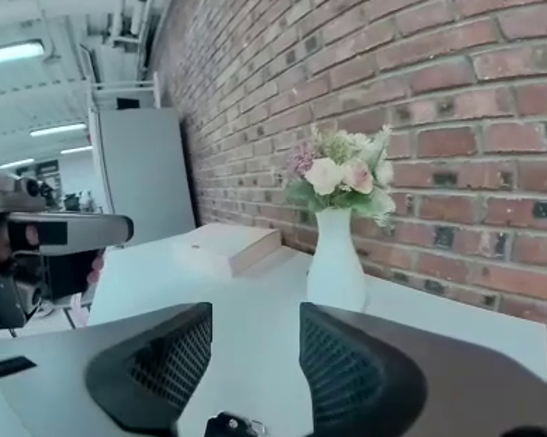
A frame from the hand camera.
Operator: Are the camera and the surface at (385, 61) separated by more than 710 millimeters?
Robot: No
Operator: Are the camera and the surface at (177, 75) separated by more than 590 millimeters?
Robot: Yes
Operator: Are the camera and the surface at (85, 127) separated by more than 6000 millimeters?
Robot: No
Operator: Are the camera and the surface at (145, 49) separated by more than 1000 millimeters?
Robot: Yes
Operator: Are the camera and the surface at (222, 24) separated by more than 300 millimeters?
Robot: Yes
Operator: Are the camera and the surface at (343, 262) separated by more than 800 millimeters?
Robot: No
